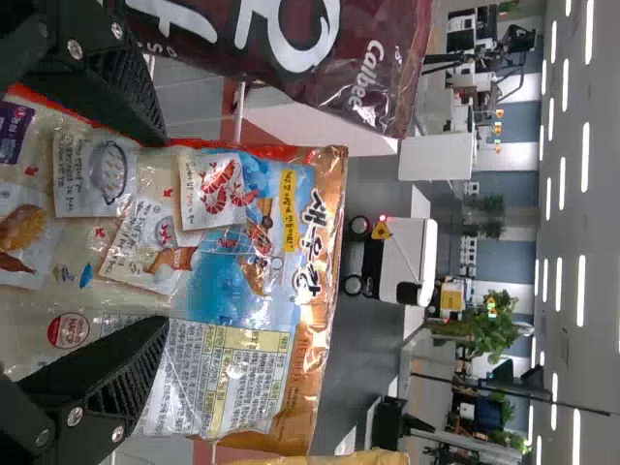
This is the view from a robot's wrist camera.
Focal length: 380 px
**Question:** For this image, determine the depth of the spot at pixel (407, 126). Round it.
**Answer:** The camera is 0.21 m from the spot at pixel (407, 126).

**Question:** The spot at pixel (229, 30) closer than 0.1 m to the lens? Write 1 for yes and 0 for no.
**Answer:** 0

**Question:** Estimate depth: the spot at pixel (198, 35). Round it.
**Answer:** Around 0.18 m.

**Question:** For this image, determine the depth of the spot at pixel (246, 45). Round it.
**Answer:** Depth: 0.18 m.

